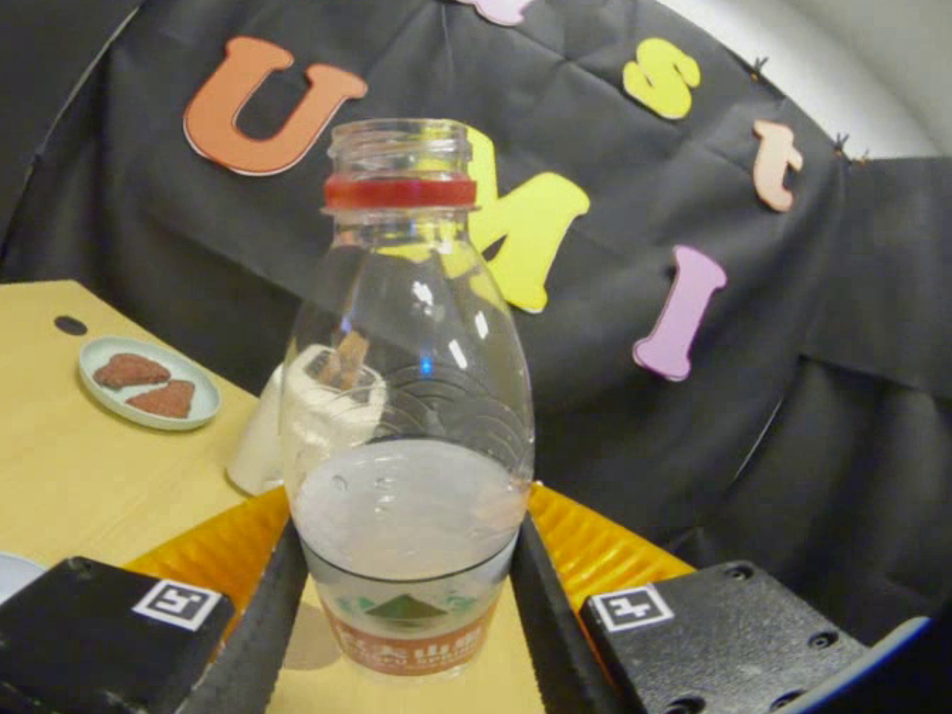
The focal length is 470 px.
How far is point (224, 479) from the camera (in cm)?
45.0
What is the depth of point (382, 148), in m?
0.087
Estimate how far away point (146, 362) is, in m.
0.577
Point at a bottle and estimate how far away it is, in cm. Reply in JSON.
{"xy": [406, 420], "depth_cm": 8.8}
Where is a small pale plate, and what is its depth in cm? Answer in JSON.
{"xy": [104, 347], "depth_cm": 54.3}
